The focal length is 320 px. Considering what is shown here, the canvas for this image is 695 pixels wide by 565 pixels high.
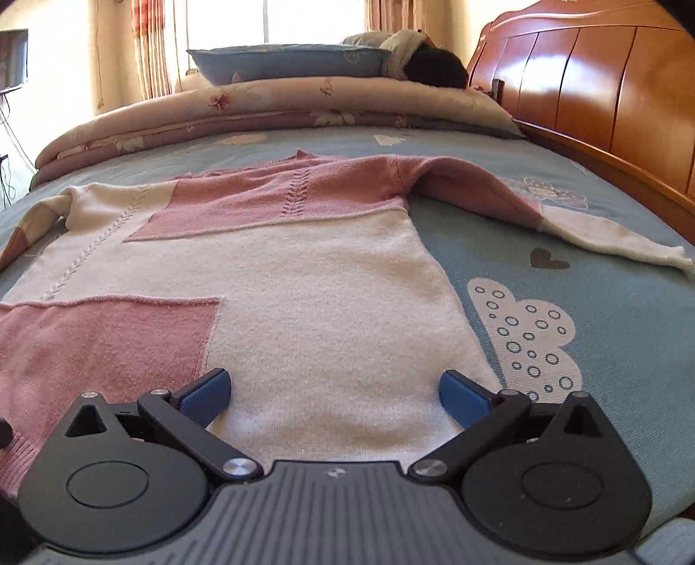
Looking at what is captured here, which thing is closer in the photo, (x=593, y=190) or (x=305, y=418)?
(x=305, y=418)

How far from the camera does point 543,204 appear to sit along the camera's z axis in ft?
1.074

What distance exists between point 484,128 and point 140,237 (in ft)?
3.308

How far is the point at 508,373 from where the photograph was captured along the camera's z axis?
15.2cm

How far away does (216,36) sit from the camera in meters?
1.873

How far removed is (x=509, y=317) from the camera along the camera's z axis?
0.186 meters

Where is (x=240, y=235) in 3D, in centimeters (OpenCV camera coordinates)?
(-8.2, -5.4, 26.6)

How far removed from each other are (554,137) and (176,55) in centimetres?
273.0

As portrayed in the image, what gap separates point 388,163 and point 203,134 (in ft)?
2.757

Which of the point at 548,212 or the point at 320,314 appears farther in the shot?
the point at 548,212

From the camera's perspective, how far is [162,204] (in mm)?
362

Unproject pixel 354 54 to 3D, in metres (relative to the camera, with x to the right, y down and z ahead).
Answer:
(0.061, -0.807, 0.852)

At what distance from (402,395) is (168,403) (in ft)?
0.317

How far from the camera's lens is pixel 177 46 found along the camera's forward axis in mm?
1816

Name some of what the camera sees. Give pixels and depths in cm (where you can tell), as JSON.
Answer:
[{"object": "blue pillow", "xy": [286, 60], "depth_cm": 86.0}, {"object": "blue sheet", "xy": [608, 304], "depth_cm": 18.4}, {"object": "rolled floral quilt", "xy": [269, 108], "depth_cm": 85.5}, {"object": "wooden headboard", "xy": [586, 95]}]

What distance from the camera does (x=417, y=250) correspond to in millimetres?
225

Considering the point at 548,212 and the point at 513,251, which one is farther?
the point at 548,212

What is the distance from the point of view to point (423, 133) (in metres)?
0.779
